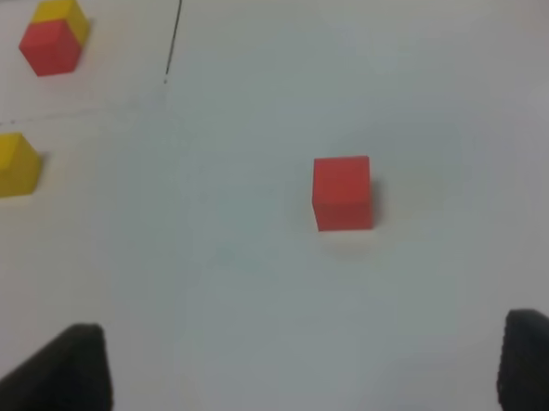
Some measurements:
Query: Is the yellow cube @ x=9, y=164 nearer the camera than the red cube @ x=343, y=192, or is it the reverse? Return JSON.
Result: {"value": "red cube"}
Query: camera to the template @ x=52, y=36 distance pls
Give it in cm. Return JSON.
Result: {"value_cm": 57.2}
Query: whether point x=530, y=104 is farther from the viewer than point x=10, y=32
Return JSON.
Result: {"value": false}
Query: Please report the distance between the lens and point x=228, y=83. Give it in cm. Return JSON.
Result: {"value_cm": 54.6}
